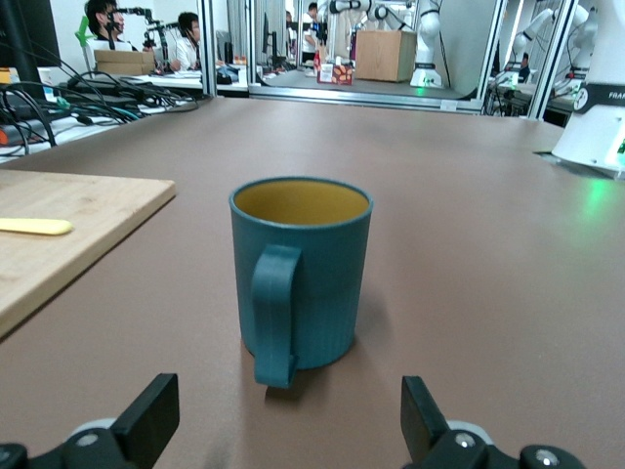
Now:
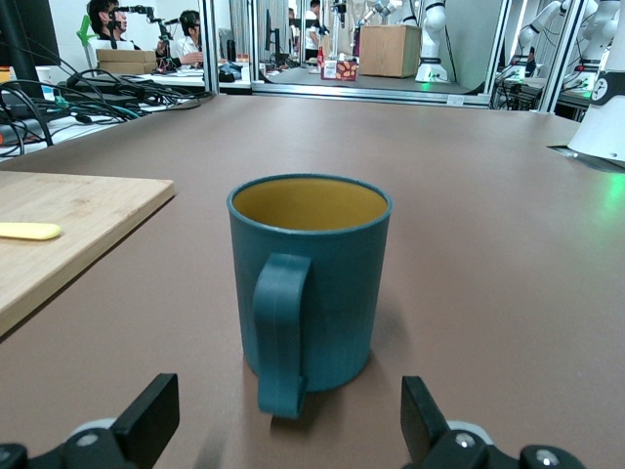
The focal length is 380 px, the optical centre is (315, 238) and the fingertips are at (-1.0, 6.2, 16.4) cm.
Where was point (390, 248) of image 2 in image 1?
[377, 245]
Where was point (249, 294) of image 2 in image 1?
[248, 280]
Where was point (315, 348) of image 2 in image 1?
[305, 330]
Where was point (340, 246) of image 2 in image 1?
[326, 239]
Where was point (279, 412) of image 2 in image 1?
[273, 382]
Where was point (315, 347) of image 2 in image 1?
[304, 329]
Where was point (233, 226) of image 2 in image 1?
[234, 221]
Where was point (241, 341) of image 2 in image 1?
[239, 326]
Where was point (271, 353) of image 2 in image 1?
[266, 329]
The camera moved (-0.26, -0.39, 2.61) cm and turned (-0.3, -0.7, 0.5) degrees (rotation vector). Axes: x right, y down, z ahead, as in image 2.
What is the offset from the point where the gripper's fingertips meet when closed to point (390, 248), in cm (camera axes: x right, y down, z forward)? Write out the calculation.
In image 1: (377, 245)
Lens distortion: small
With the camera's turn undone = (377, 245) rotated by (0.3, 0.7, -0.5) degrees = (382, 242)
Parallax in x = 382 - 390 = -8 px, too small to triangulate
Depth by eye: about 34.4 cm
Right of the camera = (x - centre x) * depth / focal length = (390 - 315) * 34.4 / 380 = 6.8 cm
Down from the camera = (y - centre y) * depth / focal length = (248 - 238) * 34.4 / 380 = 0.9 cm
From the fingertips = (right, down, depth) - fingertips = (6.8, 0.9, 34.4) - (-1.0, 6.2, 16.4) = (7.8, -5.3, 18.0) cm
Is that point where the fingertips would close? no
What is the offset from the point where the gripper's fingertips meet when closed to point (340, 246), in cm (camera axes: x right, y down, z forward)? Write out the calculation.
In image 1: (326, 239)
Lens distortion: small
With the camera's turn undone = (326, 239) rotated by (0.3, 0.7, -0.5) degrees = (331, 237)
Parallax in x = 331 - 340 = -9 px, too small to triangulate
Depth by eye: about 15.0 cm
Right of the camera = (x - centre x) * depth / focal length = (340 - 315) * 15.0 / 380 = 1.0 cm
Down from the camera = (y - centre y) * depth / focal length = (246 - 238) * 15.0 / 380 = 0.3 cm
From the fingertips = (right, down, depth) - fingertips = (1.0, 0.3, 15.0) - (-1.0, 6.2, 16.4) = (2.0, -5.9, -1.4) cm
Is that point where the fingertips would close? no
